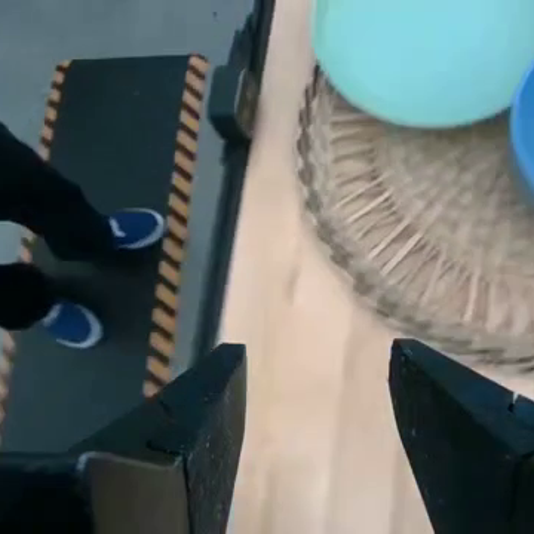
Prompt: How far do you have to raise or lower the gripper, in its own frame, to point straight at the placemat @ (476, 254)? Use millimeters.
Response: It's 61mm down.

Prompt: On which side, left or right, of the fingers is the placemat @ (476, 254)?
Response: I'd say right.

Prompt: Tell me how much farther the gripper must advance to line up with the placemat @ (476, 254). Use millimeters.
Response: 248mm ahead.

